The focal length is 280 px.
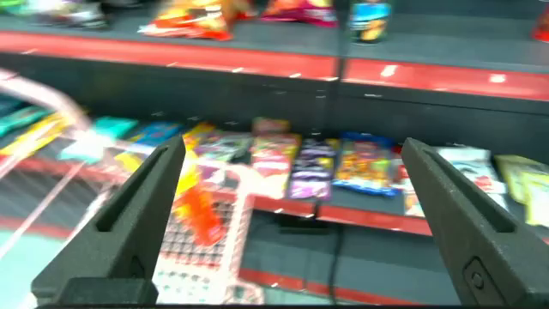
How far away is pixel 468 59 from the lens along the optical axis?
1.580ft

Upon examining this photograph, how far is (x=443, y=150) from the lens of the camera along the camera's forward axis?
0.811 metres

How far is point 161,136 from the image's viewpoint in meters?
0.947
